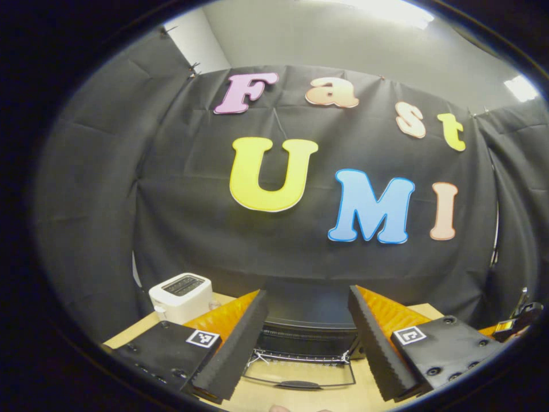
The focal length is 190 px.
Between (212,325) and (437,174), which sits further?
(437,174)

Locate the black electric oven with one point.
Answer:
(307,332)

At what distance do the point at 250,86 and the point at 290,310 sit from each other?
1.09 meters

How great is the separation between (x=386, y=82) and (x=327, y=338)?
1.33 m

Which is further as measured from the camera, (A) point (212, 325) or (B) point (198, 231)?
(B) point (198, 231)

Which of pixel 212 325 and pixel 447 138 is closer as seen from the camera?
pixel 212 325

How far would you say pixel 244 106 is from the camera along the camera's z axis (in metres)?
0.76

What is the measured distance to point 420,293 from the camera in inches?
22.53

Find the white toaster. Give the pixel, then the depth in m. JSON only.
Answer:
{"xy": [180, 296], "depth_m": 0.417}

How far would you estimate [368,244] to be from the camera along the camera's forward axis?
631mm

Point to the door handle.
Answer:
[299, 384]

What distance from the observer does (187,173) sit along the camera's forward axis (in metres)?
0.75

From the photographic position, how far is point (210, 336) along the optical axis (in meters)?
0.07

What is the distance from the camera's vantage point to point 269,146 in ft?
2.31

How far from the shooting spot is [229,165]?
725 mm

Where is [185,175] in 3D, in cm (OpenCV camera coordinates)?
(-40.6, -15.3, 75.0)

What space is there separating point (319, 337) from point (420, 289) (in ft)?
1.90

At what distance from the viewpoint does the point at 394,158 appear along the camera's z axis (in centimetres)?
63.2

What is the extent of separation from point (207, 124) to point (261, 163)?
378 mm

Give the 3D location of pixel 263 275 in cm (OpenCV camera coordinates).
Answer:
(-5.1, 31.9, 69.7)
